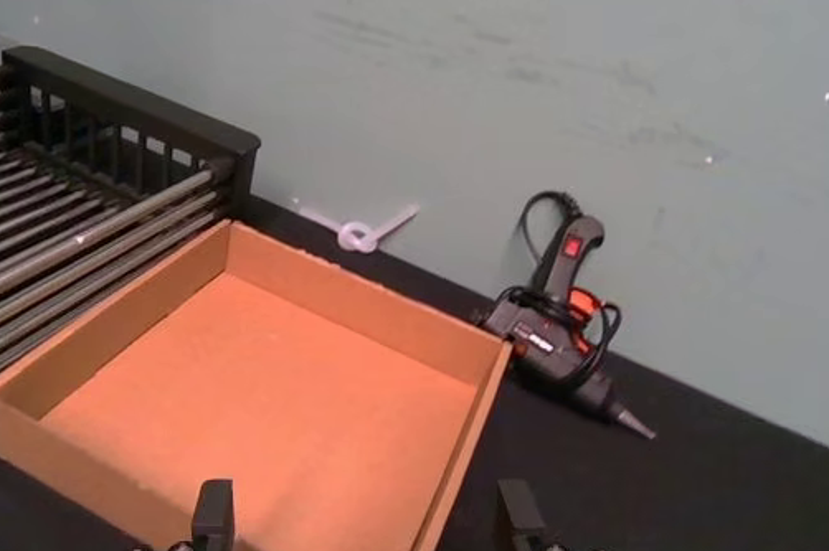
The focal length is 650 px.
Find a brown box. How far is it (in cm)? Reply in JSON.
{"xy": [248, 362], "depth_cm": 38.4}
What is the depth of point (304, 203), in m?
0.538
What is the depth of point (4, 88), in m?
0.464
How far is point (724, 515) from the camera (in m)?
0.369
